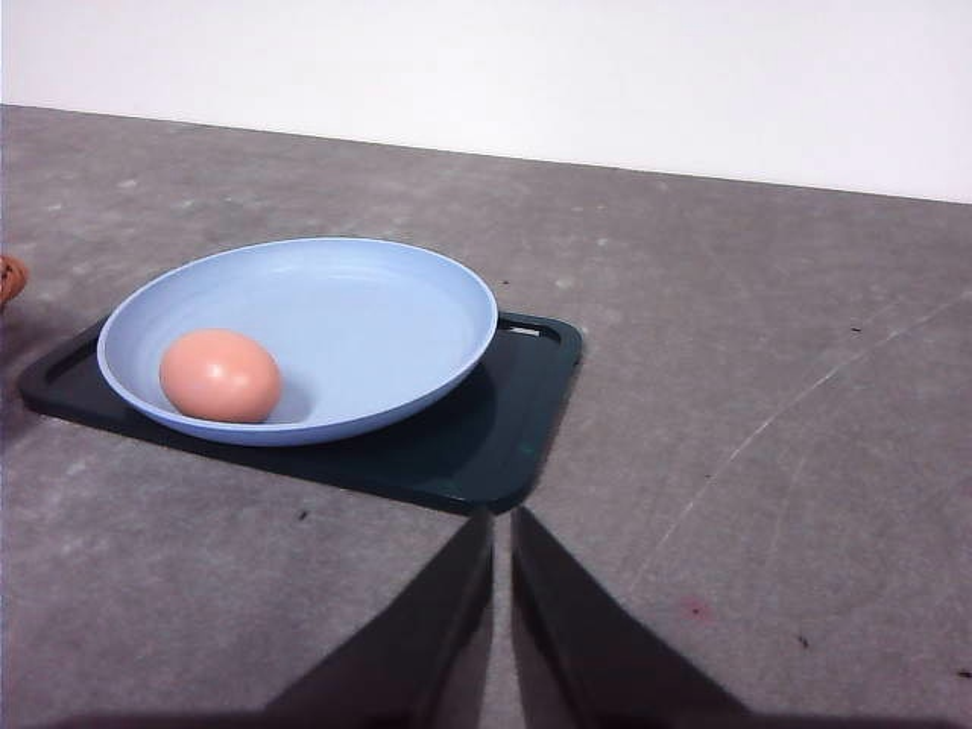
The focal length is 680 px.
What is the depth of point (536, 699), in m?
0.087
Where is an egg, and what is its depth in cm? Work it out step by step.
Location: (217, 375)
Edges: (159, 368), (280, 381)
Span in the image = √((280 - 159)² + (381 - 368)²) = 122 px
Actual span ≈ 5.2 cm
Distance from the camera = focal length × actual span / span in the image = 680 × 5.2 / 122 = 29.0 cm
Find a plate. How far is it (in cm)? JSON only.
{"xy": [372, 327], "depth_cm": 39.6}
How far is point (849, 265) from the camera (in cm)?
51.9
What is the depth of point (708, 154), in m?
0.683
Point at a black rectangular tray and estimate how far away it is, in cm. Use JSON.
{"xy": [471, 451], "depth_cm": 31.7}
